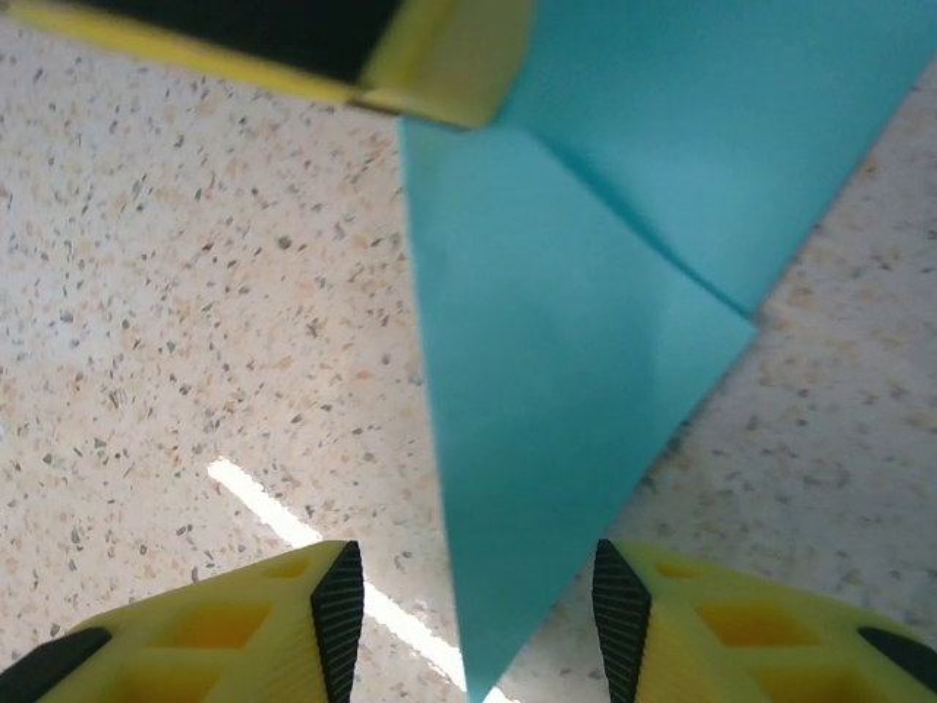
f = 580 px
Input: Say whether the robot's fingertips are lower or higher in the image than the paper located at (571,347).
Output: The robot's fingertips are lower in the image.
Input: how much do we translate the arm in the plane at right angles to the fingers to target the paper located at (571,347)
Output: Shift it 0.8 inches to the right and 0.7 inches up.
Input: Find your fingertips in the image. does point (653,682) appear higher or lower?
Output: Point (653,682) is lower in the image.
